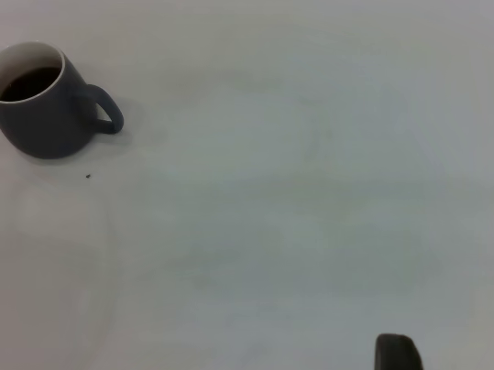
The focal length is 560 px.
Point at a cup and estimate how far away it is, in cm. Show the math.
Pixel: (42, 105)
Opposite edges: (61, 51), (61, 157)
Apparent span = 157 - 51 = 106 px
True span ≈ 10.1 cm
Distance from the camera = focal length · true span / apparent span = 560 · 10.1 / 106 = 53.4 cm
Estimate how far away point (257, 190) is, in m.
0.535
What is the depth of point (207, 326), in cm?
47.3
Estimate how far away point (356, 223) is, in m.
0.518
